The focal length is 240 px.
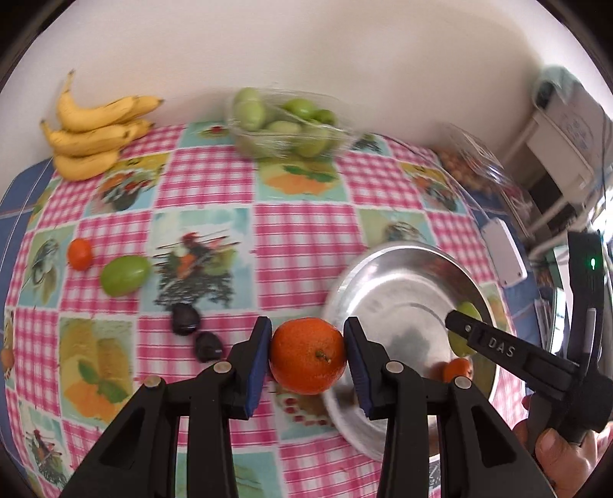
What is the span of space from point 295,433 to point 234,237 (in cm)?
20.2

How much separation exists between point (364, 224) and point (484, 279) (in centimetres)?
22.2

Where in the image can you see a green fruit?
(125,275)

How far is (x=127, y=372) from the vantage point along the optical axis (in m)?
0.155

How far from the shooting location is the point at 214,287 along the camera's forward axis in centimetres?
21.3

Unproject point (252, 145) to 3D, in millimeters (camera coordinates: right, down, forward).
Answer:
(-67, -149, 266)

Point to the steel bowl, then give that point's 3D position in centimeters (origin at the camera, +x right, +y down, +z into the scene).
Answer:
(383, 284), at (8.6, 2.3, 24.8)

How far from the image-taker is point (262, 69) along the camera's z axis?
0.910ft

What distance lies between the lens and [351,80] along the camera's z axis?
0.311m

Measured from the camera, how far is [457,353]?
0.178 meters

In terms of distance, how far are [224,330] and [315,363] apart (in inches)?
5.06

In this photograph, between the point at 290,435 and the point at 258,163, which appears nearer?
the point at 290,435

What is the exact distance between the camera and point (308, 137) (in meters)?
0.273

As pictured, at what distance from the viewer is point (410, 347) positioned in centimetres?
22.3

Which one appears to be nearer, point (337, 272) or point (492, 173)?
point (337, 272)

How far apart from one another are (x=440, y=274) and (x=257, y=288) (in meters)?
0.216

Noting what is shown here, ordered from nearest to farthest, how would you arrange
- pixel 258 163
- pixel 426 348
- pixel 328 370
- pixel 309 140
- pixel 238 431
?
pixel 328 370 → pixel 238 431 → pixel 426 348 → pixel 309 140 → pixel 258 163

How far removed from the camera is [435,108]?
35.3cm

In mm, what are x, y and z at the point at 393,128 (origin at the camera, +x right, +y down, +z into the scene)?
(179, -274, 399)
